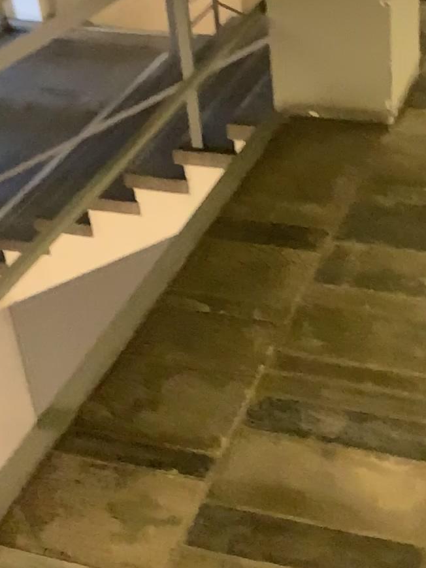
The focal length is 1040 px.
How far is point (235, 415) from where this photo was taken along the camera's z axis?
6.91 feet

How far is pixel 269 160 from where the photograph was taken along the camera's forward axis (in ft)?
9.62

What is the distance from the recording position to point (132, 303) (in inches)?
95.4

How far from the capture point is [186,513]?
1923mm

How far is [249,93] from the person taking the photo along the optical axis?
15.0 ft

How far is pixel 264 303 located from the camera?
2391mm

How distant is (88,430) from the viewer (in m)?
2.13

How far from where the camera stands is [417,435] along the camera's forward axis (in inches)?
78.9

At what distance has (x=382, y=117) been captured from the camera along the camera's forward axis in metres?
3.04
